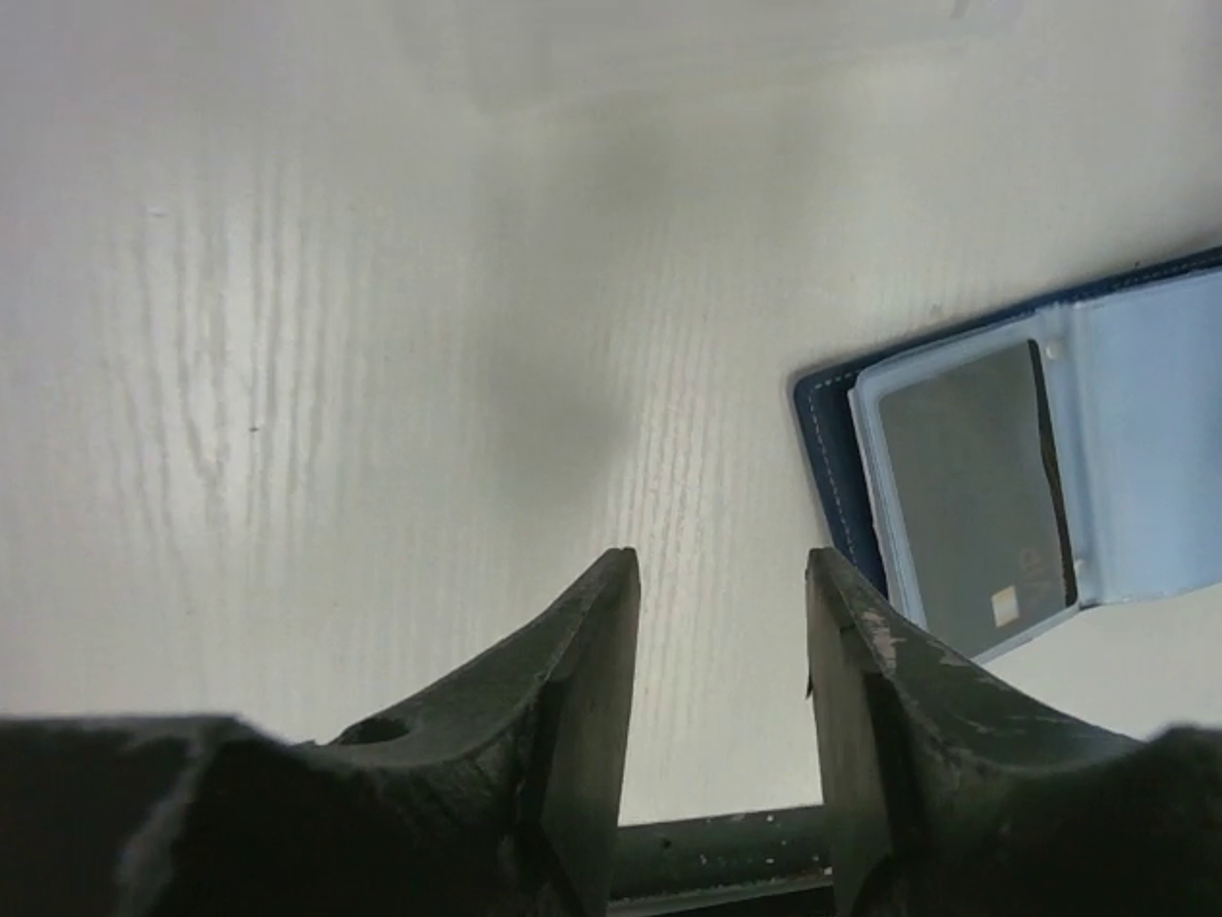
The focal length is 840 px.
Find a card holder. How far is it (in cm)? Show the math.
Location: (1192, 419)
Edges: (1041, 298), (1141, 598)
Apparent size = sqrt((1141 - 1041)^2 + (598 - 298)^2) = 316 px
Real size ≈ 9.6 cm
Depth = focal length * real size / apparent size = 840 * 9.6 / 316 = 25.5 cm
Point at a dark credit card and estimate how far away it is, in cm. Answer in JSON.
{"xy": [966, 419], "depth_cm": 22.7}
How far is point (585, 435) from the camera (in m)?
0.20
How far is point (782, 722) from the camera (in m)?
0.24
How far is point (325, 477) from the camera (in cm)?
18.8
